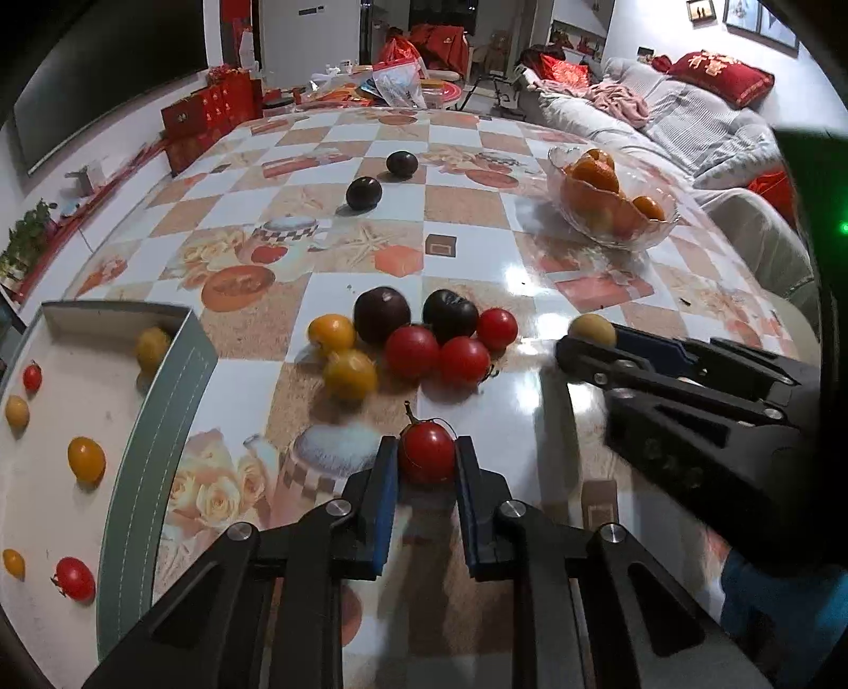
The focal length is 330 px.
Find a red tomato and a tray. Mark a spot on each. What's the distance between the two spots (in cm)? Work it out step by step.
Red tomato: at (427, 459), depth ≈ 11.0 cm
Tray: at (159, 414), depth ≈ 10.0 cm
Difference across the image ≈ 11.1 cm
Depth difference = 11.0 − 10.0 = 1.0 cm
Distance = √(difference across the image² + depth difference²) = √(11.1² + 1.0²) = 11.1 cm
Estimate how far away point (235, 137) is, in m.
0.348
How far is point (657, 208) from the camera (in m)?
0.192
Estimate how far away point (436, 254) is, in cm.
20.0
